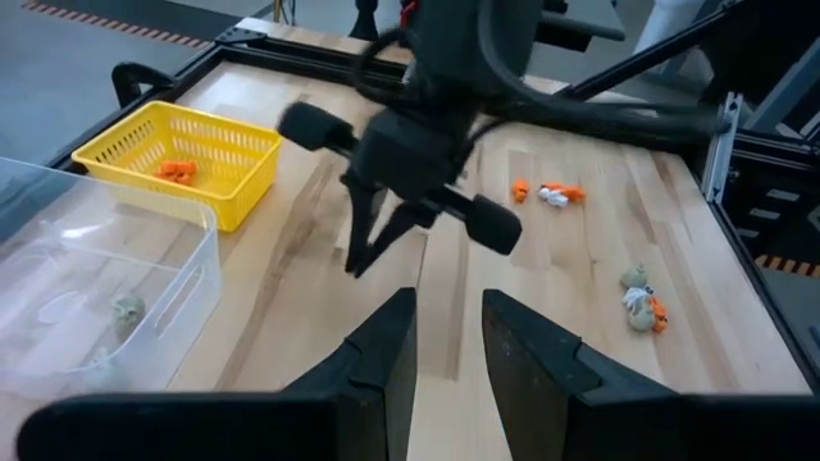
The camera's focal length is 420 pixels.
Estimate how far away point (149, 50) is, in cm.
244.4
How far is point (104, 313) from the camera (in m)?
0.32
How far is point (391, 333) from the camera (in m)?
0.08
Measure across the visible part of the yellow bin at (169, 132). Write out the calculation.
True size ≈ 15.4 cm
Edge pixels: (116, 125), (267, 188)
Apparent size = √((267 − 116)² + (188 − 125)²) = 164 px
